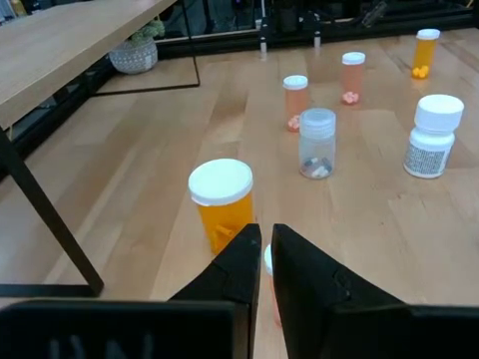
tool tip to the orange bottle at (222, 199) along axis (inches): 4.0
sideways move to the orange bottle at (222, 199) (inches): 0.8 to the left
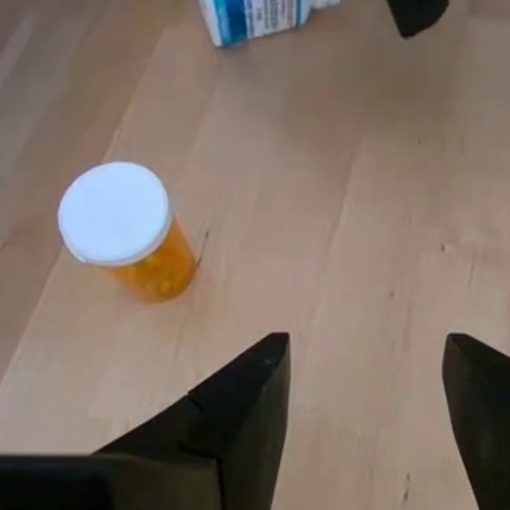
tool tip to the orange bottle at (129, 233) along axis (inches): 4.1
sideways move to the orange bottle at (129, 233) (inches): 3.4 to the left
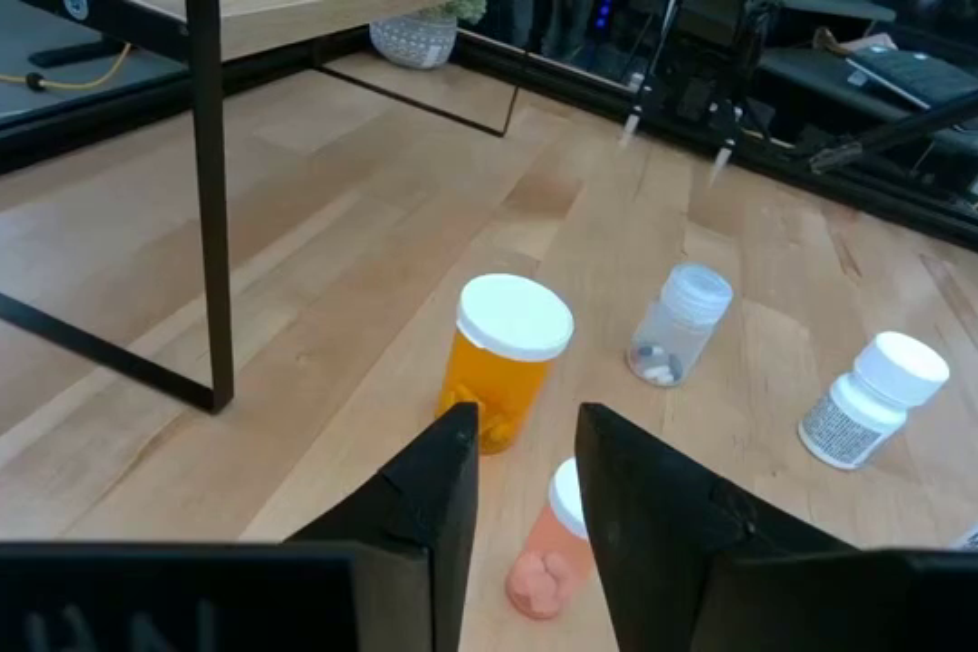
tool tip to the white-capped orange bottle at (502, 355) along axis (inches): 4.1
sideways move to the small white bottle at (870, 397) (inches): 7.1 to the right
